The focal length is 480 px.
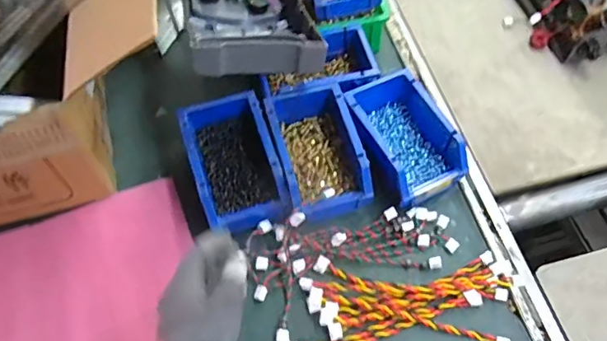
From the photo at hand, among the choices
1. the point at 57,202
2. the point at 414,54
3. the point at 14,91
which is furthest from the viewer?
the point at 414,54

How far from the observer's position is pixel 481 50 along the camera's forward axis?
30.57 inches

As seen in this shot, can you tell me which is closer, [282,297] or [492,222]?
[282,297]

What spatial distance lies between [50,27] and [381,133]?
0.431 m

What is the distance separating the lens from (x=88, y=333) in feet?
1.787

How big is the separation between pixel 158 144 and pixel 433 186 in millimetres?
377

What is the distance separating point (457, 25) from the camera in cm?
81.0

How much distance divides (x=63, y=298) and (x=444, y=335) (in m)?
0.440

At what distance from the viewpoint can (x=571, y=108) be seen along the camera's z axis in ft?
2.297

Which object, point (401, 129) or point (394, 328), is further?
point (401, 129)

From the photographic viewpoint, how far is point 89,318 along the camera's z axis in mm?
555

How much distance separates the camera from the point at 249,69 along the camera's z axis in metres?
0.562

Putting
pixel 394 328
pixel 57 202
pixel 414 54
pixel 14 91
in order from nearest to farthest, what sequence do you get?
pixel 394 328
pixel 57 202
pixel 14 91
pixel 414 54

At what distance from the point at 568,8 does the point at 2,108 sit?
32.23 inches

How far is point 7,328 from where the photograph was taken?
55.3cm

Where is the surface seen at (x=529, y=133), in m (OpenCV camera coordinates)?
(0.328, -0.054, 0.677)

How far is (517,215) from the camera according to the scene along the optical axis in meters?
0.633

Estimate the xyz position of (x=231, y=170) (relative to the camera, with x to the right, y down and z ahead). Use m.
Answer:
(-0.089, 0.002, 0.615)

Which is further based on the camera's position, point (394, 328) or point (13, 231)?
point (13, 231)

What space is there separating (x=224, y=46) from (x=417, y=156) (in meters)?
0.278

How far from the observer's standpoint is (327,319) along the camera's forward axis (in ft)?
1.727

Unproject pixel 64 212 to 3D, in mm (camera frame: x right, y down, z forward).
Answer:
(-301, 54, 632)

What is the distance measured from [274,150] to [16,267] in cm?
33.6
